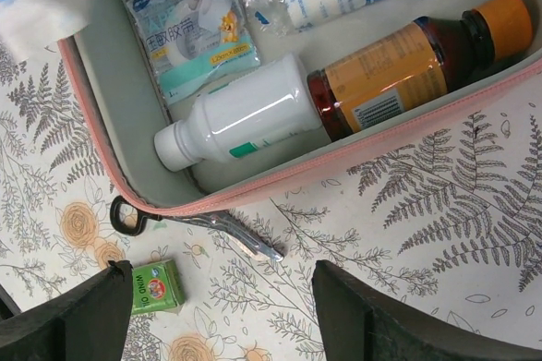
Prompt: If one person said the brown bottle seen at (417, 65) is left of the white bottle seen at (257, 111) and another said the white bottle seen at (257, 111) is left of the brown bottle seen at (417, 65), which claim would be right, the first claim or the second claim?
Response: the second claim

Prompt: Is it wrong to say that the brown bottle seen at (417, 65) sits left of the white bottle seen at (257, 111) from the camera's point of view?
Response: yes

